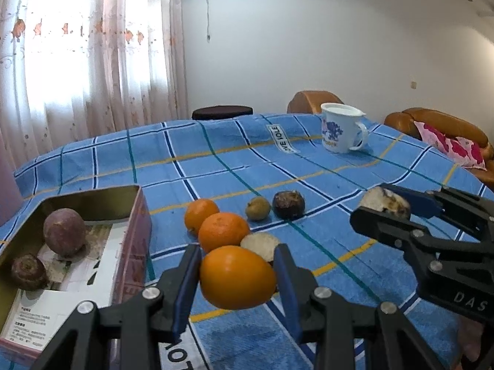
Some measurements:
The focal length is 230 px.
Is the dark brown fruit near (287, 204) too wide to go between the gripper's fingers at their full opening of 2.8 centimetres? Yes.
To bring the dark brown fruit near (287, 204) to the purple round fruit near (64, 228), is the motion to the right or to the left in the image? Left.
